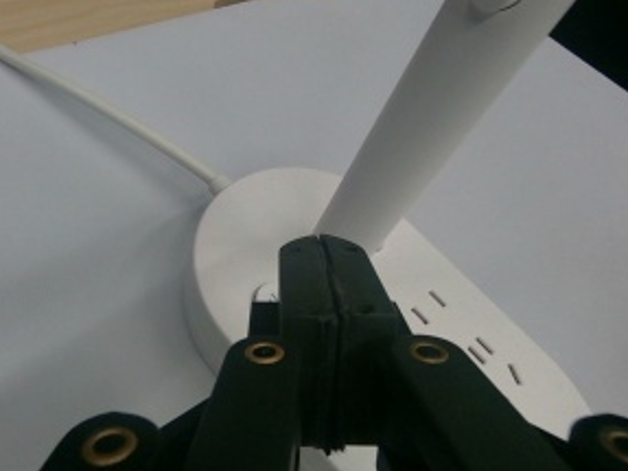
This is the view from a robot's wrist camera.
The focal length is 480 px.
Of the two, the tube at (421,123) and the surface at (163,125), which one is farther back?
The surface at (163,125), I'd say.

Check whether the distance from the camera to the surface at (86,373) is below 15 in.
Yes.

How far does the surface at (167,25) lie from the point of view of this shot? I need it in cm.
28.5 cm or so.

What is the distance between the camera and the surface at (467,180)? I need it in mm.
294 mm, roughly.

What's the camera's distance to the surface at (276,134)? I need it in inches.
The surface at (276,134) sits about 10.3 in away.

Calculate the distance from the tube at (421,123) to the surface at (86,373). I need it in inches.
My estimate is 5.3 in.

